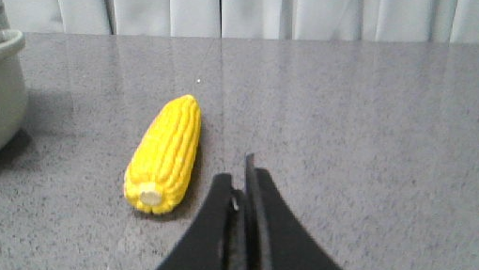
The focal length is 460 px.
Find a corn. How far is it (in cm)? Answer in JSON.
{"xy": [158, 171], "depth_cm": 35.9}
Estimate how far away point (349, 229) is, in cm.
36.0
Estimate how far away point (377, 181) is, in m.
0.418
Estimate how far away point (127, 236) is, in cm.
35.5
